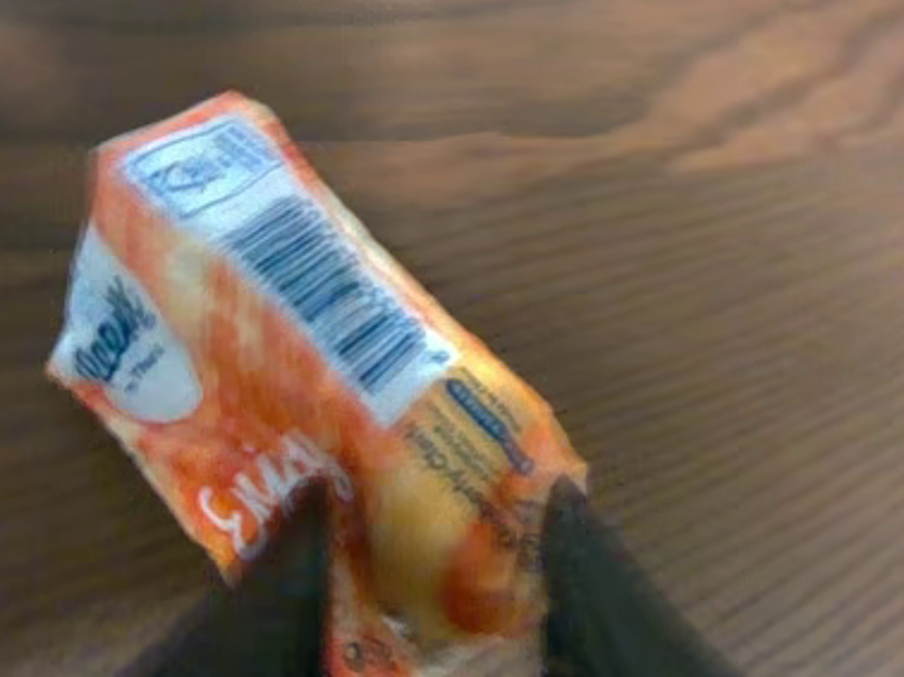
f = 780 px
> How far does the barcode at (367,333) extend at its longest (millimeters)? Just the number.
25
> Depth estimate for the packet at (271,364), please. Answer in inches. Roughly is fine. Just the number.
4
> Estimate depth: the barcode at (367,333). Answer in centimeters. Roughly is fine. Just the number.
9
